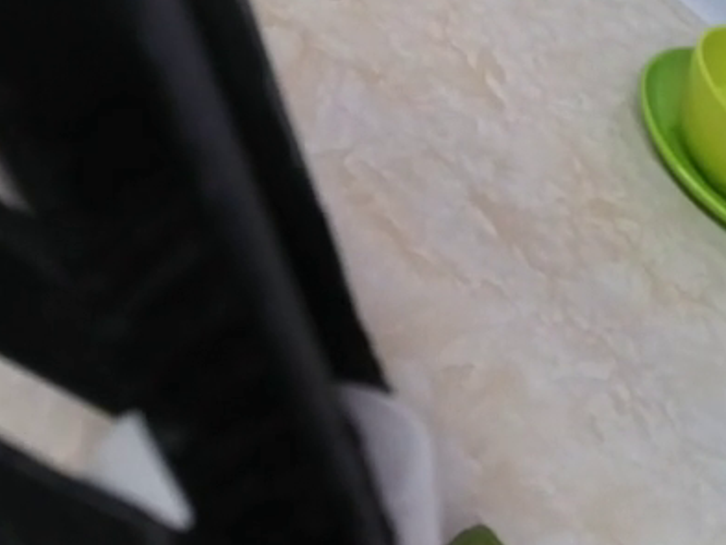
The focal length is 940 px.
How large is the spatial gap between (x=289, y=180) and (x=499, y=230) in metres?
0.32

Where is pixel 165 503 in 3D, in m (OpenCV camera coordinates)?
(-0.014, 0.016, 0.064)

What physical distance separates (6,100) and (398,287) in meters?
0.32

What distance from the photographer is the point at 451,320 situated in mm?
360

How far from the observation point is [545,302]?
38.3cm

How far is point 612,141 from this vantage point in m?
0.47

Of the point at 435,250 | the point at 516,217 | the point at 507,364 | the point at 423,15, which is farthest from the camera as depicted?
the point at 423,15

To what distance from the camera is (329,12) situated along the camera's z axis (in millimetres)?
456

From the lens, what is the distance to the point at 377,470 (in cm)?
6.9

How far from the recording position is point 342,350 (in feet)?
0.29

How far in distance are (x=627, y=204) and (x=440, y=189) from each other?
0.10 metres

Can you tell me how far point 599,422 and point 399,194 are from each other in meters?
0.12

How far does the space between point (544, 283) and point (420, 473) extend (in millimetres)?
326

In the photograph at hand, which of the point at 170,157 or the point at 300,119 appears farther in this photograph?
the point at 300,119

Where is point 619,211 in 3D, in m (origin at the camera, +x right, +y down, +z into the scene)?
(0.120, -0.028, 0.435)

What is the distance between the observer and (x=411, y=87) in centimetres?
44.1

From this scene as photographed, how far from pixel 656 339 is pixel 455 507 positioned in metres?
0.13

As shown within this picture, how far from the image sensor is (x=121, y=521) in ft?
0.19

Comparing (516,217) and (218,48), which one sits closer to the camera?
(218,48)

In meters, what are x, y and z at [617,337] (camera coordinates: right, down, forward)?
(0.105, 0.027, 0.385)

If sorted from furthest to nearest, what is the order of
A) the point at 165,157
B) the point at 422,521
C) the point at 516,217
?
the point at 516,217 > the point at 422,521 > the point at 165,157

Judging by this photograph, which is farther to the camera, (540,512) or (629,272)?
(629,272)

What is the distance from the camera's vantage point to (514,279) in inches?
15.15
